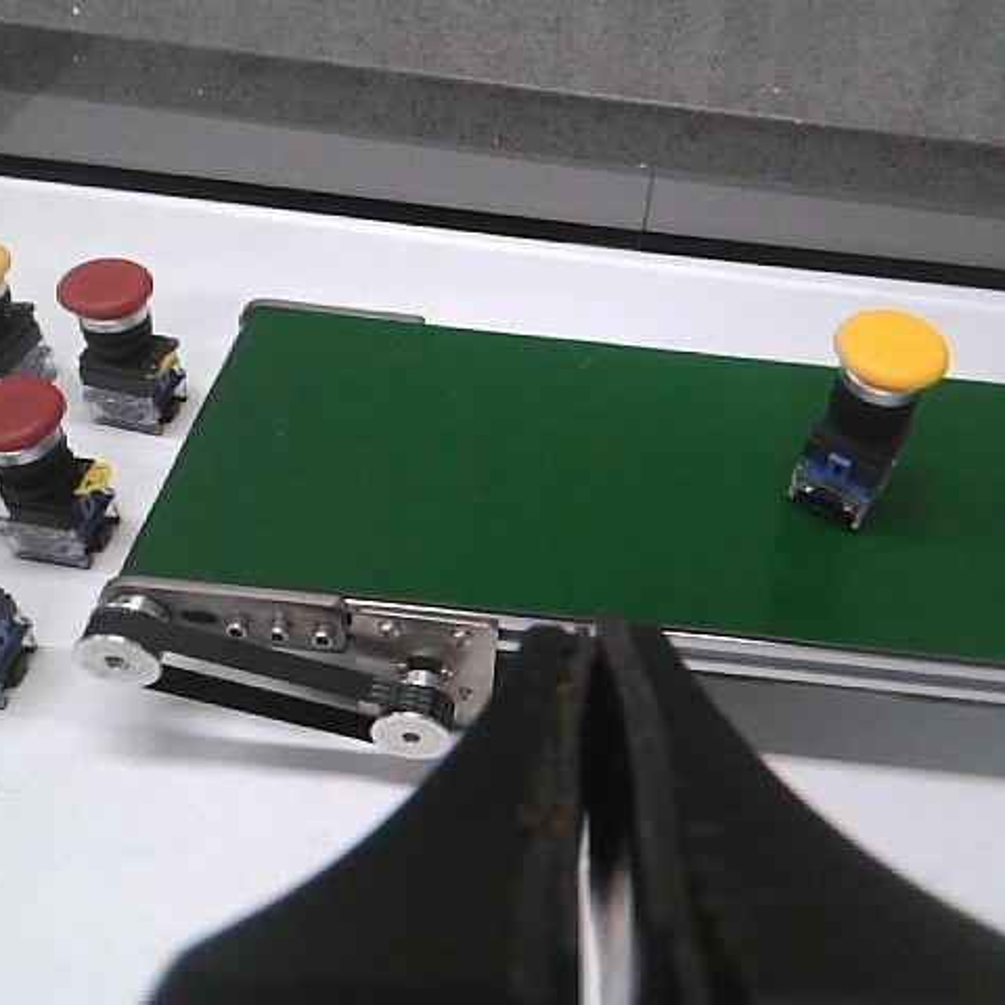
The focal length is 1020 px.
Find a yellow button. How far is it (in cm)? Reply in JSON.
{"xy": [895, 350], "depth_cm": 33.9}
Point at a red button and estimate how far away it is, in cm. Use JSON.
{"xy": [103, 287], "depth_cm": 43.4}
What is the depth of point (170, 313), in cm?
53.8
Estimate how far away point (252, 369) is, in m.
0.415
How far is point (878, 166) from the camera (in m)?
0.568
